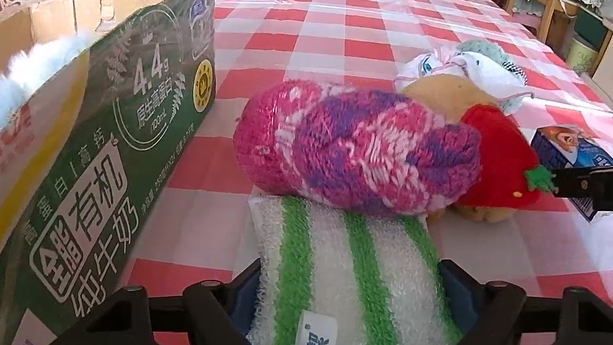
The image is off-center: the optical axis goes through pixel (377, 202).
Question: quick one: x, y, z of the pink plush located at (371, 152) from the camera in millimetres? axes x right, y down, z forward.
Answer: [6, -11, 146]

